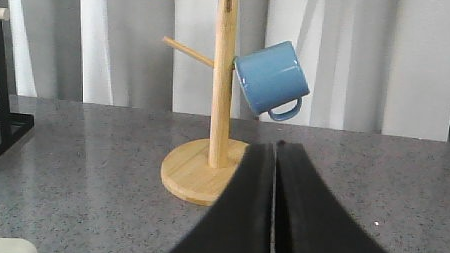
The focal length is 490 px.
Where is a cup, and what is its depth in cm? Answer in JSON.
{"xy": [270, 74], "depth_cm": 52.9}
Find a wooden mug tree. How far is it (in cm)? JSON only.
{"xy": [197, 171], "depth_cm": 57.6}
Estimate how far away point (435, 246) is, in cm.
50.7
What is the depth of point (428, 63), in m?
0.682
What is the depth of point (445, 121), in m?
0.710
